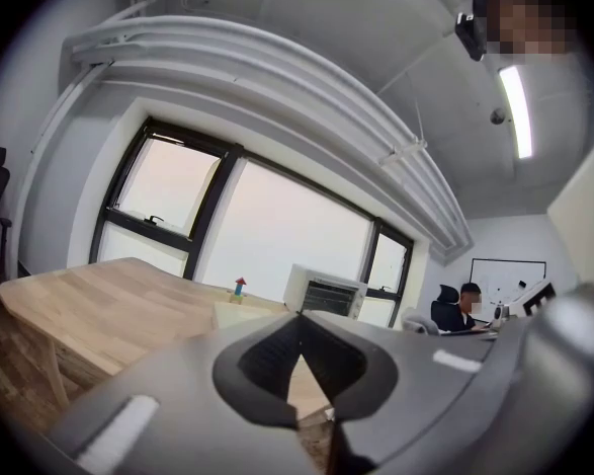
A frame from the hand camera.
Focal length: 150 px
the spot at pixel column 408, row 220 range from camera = 1.56 m
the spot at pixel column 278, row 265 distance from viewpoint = 1.29 m
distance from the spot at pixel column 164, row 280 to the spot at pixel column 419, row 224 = 2.49 m
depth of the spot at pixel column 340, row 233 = 1.54 m
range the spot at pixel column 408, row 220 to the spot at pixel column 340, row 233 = 0.87 m
